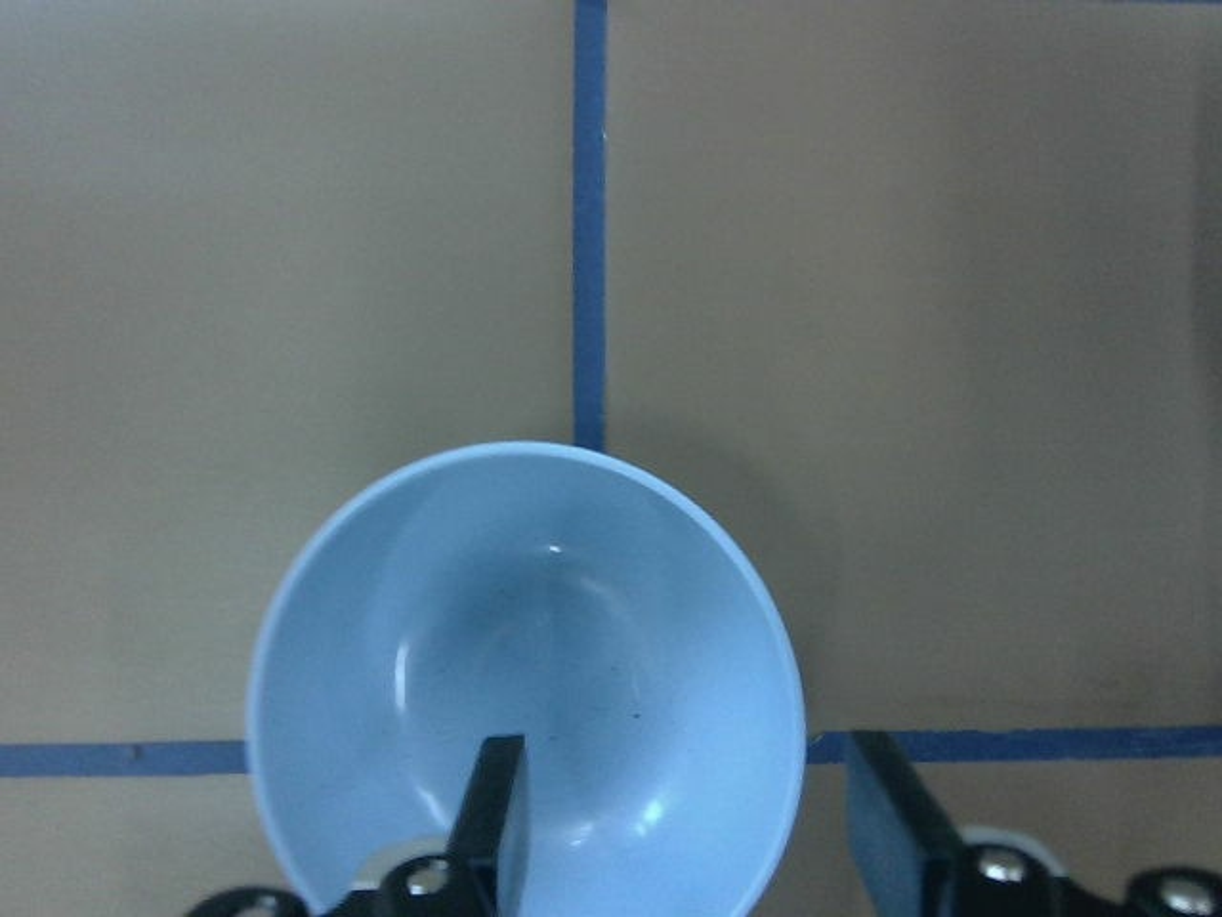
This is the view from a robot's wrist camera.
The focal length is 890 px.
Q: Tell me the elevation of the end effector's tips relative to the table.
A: The drop is 0.11 metres.
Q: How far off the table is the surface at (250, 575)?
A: Its height is 0.00 metres.
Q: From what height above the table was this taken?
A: The camera is at 0.27 metres.
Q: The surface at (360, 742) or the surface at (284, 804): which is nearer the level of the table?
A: It's the surface at (360, 742).
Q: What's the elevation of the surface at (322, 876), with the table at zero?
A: It's 0.05 metres up.
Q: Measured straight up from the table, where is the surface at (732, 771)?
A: It's 0.03 metres up.
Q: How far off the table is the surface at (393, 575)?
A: Its height is 0.03 metres.
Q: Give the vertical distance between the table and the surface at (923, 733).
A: Its height is 0.00 metres.
